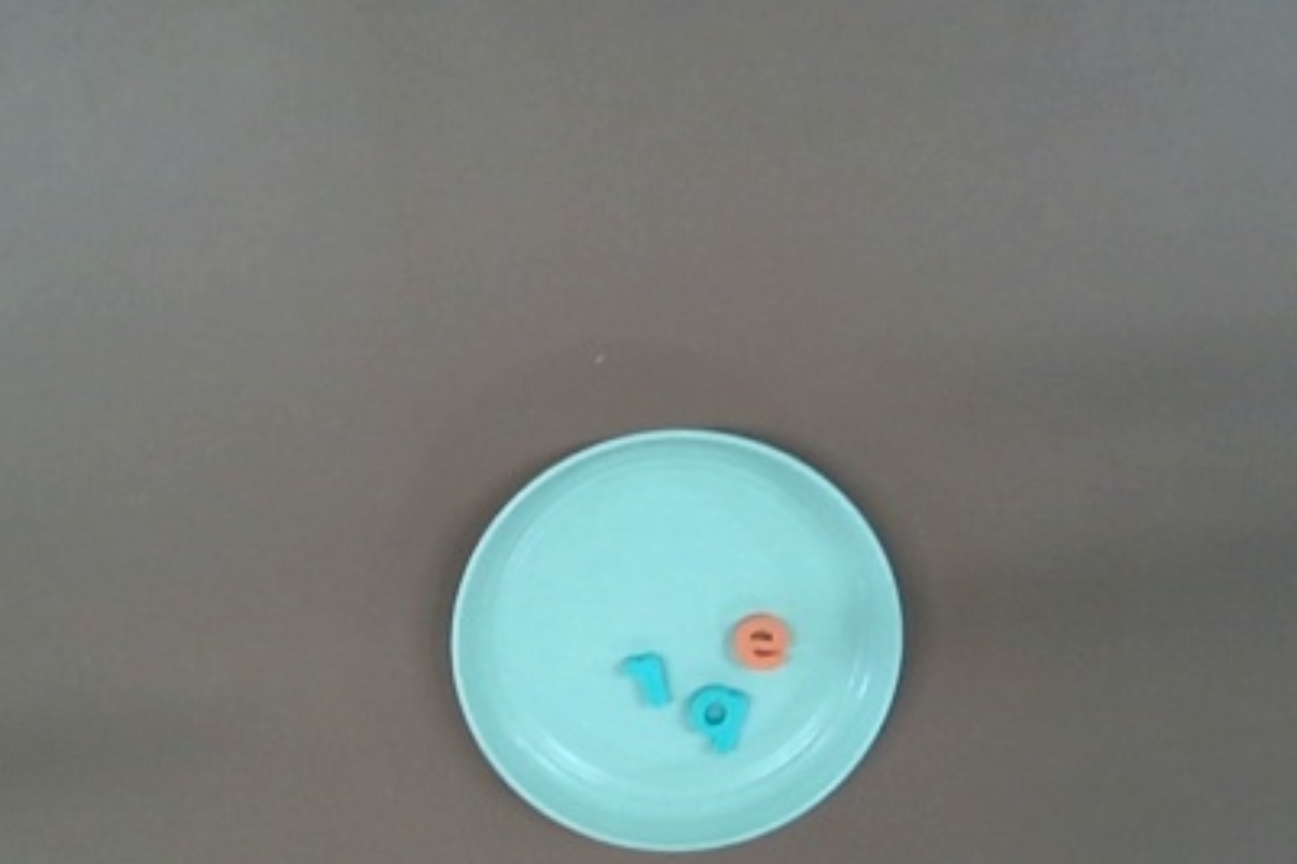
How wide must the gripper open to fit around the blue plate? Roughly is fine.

20 centimetres.

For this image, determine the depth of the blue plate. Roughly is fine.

56 centimetres.

